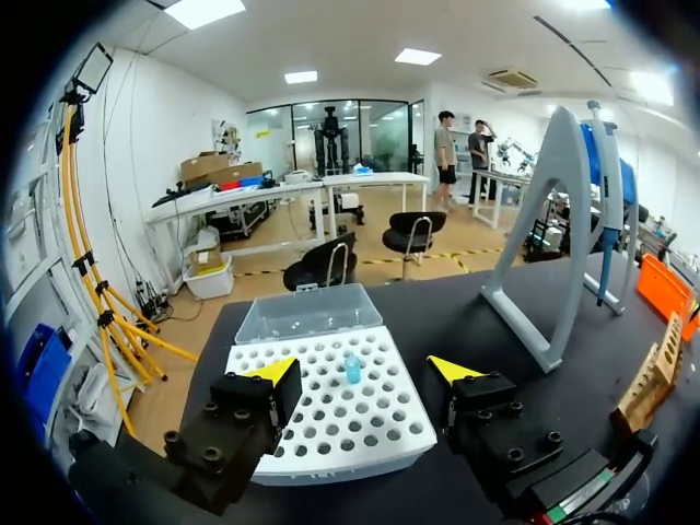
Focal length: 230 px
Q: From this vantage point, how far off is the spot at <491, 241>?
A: 2436 millimeters
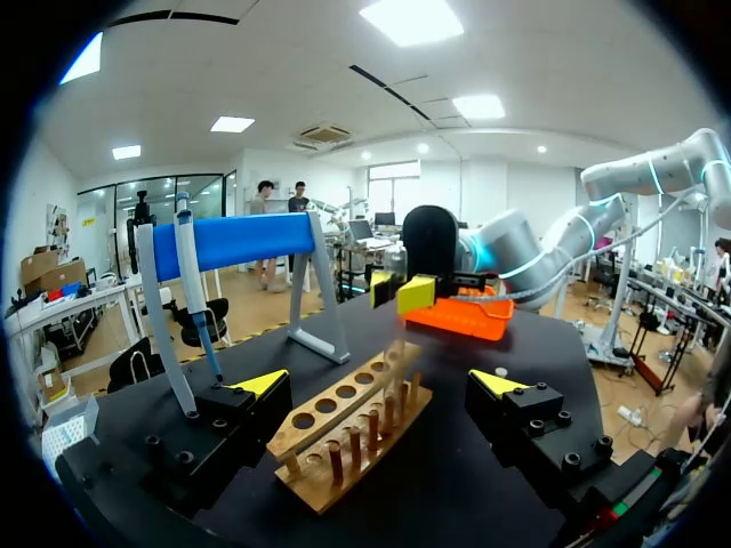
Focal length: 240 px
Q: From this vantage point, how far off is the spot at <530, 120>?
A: 2330 millimeters
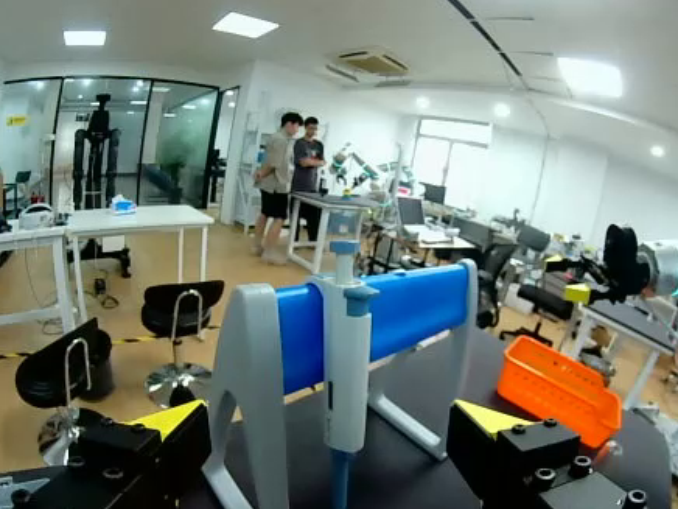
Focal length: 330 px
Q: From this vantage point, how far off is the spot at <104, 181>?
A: 2371 millimeters
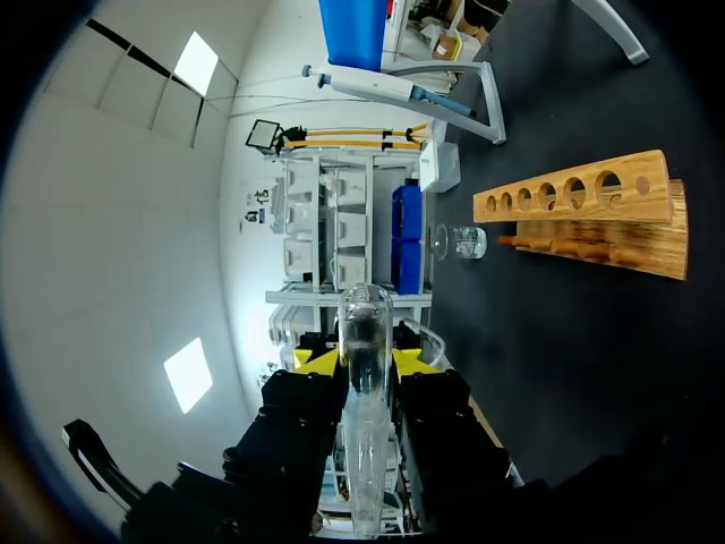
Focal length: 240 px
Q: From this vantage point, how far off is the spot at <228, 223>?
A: 2330 millimeters
